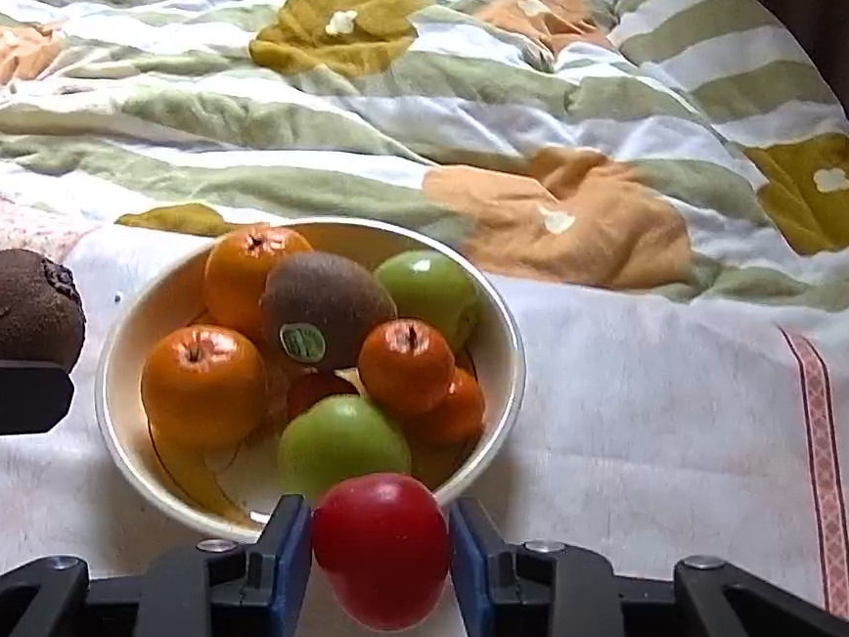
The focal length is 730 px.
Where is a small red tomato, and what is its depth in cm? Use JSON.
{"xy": [382, 541], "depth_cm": 13.1}
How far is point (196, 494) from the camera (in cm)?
31.6
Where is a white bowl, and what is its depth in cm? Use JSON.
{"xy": [225, 497], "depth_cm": 31.7}
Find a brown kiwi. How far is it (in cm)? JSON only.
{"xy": [13, 307], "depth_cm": 16.7}
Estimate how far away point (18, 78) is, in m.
0.99
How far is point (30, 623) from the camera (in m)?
0.07
